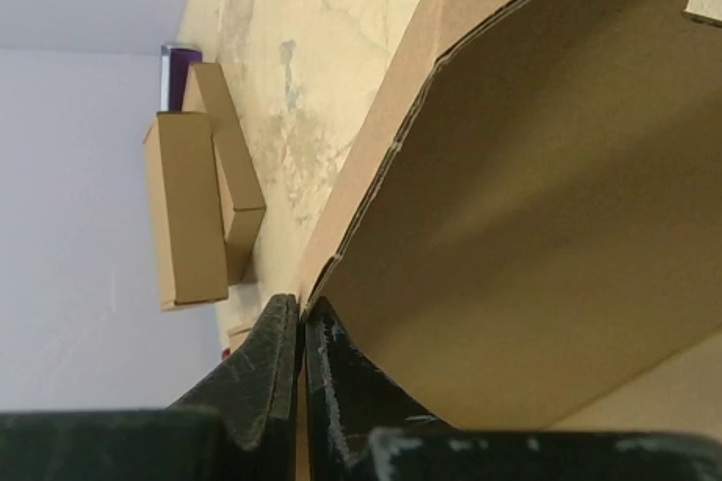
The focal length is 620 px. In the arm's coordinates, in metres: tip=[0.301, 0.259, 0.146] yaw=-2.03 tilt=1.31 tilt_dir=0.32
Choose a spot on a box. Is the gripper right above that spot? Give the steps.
Box: at (187, 220)
Where the gripper would land: (681, 276)
Error right in the image ≈ -0.429 m
Error up in the image ≈ -0.016 m, after correcting for the viewing angle (in raw pixels, the point is above the landing spot)
Image right, in the arm's axes = (cos(yaw), sin(yaw)) = (cos(-2.03), sin(-2.03)) = (-0.443, -0.896)
Image up, in the arm's axes = (-sin(yaw), cos(yaw)) = (0.896, -0.443)
Move = error right × image right + error up × image up = -0.429 × (-0.443, -0.896) + (-0.016) × (0.896, -0.443) = (0.176, 0.391) m
Target = tip + move = (0.301, 0.259) + (0.176, 0.391) = (0.477, 0.650) m
Length of the move = √(0.176² + 0.391²) = 0.429 m
Lined up (within 0.02 m)? 0.429 ≥ 0.02, so no
